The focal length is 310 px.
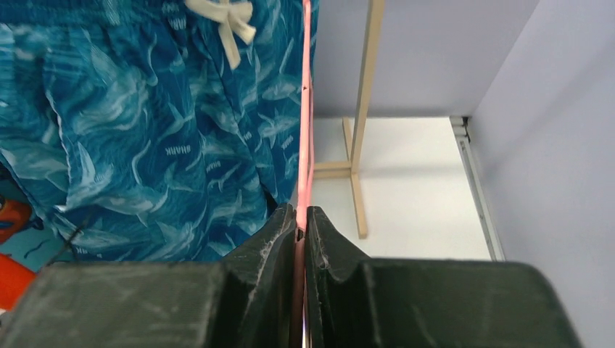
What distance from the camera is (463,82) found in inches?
24.60

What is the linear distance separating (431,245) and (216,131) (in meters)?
0.41

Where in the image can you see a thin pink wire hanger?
(307, 109)

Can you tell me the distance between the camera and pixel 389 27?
1.744 feet

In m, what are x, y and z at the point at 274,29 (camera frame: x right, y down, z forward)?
(-0.038, -0.180, 0.392)

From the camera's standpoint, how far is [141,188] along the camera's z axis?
0.967 feet

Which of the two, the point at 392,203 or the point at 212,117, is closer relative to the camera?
the point at 212,117

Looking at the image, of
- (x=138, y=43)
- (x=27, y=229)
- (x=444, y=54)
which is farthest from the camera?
(x=444, y=54)

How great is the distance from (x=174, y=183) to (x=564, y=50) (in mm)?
549

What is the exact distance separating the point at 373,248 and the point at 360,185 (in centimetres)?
12.8

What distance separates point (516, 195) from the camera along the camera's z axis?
54.7 cm

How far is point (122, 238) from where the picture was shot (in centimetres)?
31.8

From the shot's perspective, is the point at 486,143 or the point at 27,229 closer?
the point at 27,229

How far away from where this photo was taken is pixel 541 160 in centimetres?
48.5

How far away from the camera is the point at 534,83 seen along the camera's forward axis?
49.8cm

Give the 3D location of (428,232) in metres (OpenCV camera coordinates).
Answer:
(0.222, 0.107, 0.560)

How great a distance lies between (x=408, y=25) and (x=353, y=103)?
19.8 centimetres

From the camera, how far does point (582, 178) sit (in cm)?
40.7
